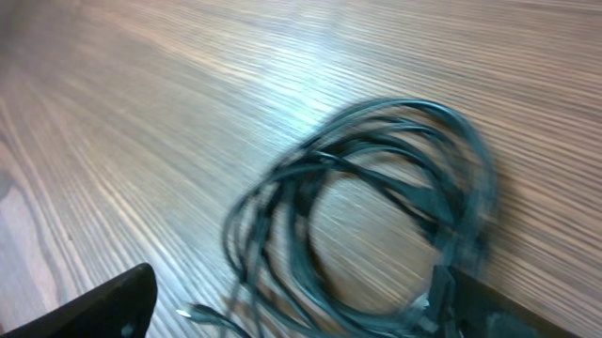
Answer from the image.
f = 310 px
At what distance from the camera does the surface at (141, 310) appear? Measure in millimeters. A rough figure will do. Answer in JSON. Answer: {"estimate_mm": 86}
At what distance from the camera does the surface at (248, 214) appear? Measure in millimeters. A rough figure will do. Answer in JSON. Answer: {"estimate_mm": 205}
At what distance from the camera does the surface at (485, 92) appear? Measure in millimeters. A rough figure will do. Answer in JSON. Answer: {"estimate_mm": 156}
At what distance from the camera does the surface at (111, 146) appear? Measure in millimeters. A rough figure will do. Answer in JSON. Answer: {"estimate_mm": 301}
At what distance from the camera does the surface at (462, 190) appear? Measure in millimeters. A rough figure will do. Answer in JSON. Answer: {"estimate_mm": 149}
